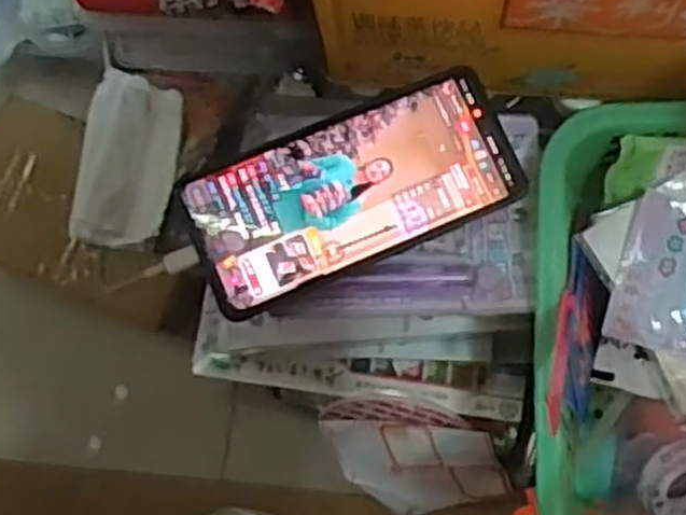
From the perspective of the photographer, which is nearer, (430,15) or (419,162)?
(430,15)

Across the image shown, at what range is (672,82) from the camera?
1.407 ft

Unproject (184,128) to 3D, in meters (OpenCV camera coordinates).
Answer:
(-0.086, -0.071, 0.474)

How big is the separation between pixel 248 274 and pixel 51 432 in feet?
1.121

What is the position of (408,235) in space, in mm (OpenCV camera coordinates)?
(33, -11, 422)

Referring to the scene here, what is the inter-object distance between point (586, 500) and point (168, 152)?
0.943 ft

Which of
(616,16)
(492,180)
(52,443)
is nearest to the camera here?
(616,16)

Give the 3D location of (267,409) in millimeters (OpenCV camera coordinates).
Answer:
(-59, 122, 695)

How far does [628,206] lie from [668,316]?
0.197 ft

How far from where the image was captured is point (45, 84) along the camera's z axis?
0.729 meters

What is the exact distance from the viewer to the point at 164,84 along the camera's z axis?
1.562 feet

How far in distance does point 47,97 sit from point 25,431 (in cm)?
27.2

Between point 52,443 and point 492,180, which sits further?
point 52,443

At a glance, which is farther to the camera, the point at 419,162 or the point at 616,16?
the point at 419,162

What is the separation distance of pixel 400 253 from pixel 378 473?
9.32 inches

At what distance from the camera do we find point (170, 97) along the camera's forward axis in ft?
1.552

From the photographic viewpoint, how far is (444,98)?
433 mm

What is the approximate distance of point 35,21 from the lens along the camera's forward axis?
0.622 m

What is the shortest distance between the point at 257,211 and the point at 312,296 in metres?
0.050

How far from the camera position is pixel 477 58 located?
42.5 centimetres

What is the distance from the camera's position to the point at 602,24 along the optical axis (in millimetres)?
374

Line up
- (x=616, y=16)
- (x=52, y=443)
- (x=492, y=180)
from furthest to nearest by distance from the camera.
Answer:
(x=52, y=443)
(x=492, y=180)
(x=616, y=16)

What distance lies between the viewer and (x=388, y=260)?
0.431 meters
